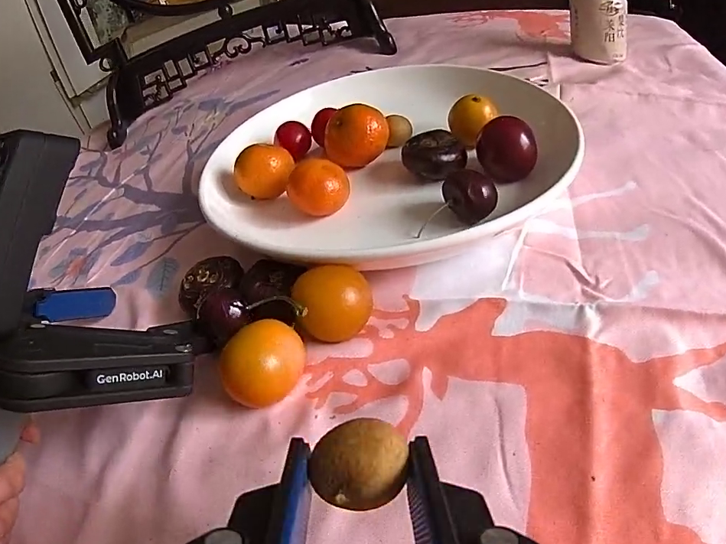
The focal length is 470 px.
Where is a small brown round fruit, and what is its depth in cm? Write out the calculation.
Pixel: (359, 464)
Edge pixels: (309, 464), (406, 464)
Apparent span = 406 - 309 = 97 px
Physical span ≈ 2.4 cm
Distance from the camera = focal length × physical span / apparent span = 470 × 2.4 / 97 = 11.6 cm
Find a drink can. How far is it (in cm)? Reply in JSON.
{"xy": [598, 22], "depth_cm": 35.9}
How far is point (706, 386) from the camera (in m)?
0.16
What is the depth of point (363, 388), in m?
0.21
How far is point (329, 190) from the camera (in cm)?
26.4
